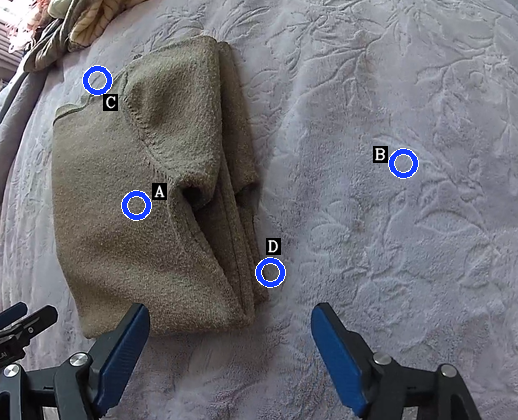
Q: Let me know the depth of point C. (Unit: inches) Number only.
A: 11.1
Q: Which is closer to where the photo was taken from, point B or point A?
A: point B
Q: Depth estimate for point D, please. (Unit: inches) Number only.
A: 6.3
